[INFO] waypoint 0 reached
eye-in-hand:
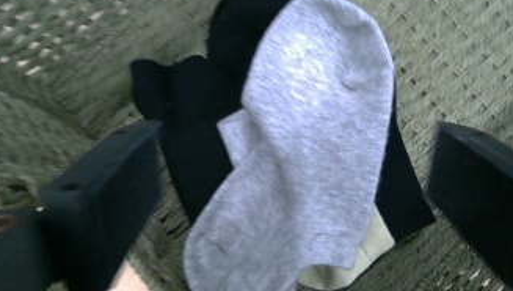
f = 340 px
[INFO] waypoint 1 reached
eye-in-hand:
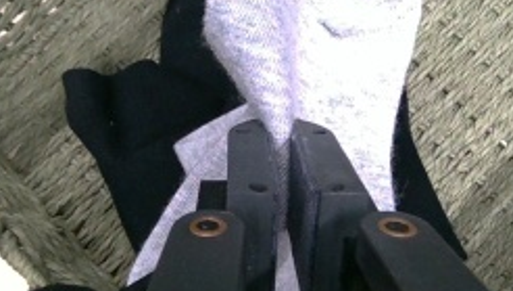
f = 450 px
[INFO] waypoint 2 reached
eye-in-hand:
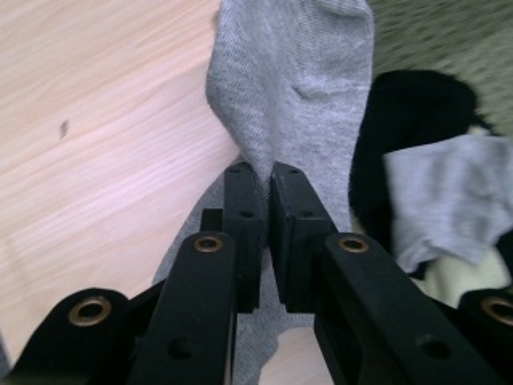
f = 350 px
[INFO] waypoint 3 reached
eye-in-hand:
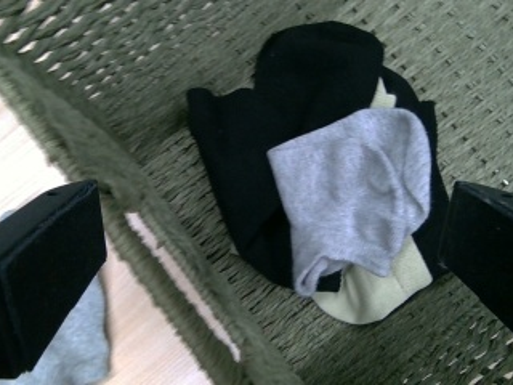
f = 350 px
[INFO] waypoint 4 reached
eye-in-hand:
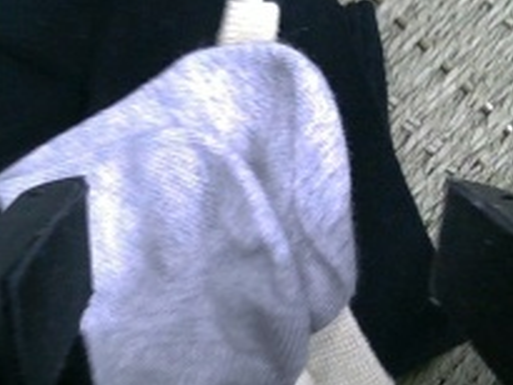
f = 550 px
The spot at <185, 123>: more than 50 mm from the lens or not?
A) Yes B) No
A

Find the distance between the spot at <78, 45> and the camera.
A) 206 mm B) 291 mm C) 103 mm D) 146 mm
D

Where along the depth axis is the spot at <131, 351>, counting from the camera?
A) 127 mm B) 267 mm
A

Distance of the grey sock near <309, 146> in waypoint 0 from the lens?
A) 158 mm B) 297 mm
A

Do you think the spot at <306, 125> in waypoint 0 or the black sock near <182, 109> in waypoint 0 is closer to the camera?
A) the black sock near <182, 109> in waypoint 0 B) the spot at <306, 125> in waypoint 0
B

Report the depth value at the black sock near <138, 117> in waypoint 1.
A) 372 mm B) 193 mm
B

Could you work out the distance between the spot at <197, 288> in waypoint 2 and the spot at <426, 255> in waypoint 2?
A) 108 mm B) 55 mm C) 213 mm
C

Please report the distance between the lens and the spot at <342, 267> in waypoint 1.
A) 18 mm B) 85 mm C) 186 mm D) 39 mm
B

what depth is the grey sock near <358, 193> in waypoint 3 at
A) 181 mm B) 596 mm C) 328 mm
A

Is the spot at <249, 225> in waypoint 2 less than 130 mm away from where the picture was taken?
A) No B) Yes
B

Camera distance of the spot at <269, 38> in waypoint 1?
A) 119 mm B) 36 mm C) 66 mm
A

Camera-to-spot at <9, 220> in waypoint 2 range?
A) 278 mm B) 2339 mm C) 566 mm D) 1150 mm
A

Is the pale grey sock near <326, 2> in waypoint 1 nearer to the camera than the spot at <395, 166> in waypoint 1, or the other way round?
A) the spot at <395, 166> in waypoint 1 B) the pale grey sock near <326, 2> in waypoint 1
B

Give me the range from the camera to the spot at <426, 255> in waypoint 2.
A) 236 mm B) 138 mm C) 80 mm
A

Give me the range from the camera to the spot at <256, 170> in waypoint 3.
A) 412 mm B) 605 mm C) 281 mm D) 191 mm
D

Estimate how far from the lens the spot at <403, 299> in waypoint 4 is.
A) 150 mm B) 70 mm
A

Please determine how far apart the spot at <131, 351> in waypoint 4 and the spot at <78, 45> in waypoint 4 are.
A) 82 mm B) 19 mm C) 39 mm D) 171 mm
A

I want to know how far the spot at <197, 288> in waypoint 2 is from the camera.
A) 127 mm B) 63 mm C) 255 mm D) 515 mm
B

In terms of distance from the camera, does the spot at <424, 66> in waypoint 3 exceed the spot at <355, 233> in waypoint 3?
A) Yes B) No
A

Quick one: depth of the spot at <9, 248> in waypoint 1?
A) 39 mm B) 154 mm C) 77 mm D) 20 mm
B

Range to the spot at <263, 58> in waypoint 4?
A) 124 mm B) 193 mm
A

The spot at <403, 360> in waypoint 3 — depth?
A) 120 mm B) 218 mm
B

